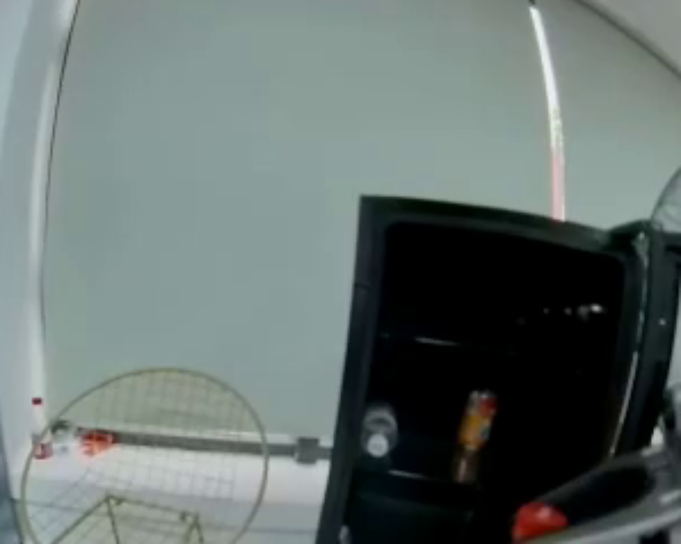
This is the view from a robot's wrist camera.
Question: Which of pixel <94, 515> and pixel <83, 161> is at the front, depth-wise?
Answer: Pixel <94, 515>.

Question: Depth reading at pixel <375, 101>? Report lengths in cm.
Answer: 117.3 cm.

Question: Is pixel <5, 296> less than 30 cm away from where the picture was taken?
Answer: Nope.

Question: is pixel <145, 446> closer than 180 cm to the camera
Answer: Yep.

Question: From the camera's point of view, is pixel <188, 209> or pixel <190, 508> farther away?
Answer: Pixel <188, 209>.

